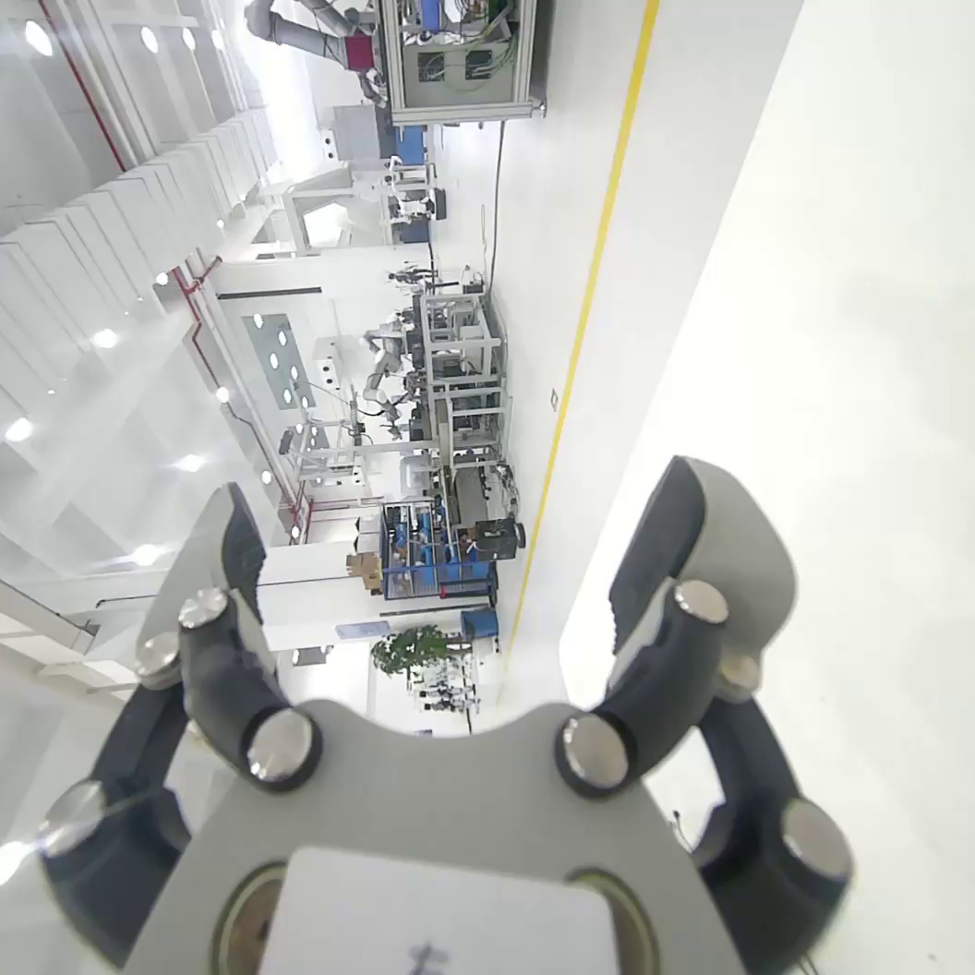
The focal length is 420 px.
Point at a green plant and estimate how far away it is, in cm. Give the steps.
Position in the image: (415, 651)
Edges: (375, 667), (444, 634)
Size in the image = sqrt((444 - 375)^2 + (667 - 634)^2) = 76 px
True size ≈ 104.2 cm
Depth = focal length * true size / size in the image = 420 * 104.2 / 76 = 575.8 cm
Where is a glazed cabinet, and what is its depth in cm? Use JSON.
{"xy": [461, 55], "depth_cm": 240.9}
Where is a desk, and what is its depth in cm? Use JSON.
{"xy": [878, 323], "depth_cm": 18.9}
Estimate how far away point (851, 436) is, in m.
0.21
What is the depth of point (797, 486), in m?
0.24
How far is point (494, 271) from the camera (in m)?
3.70
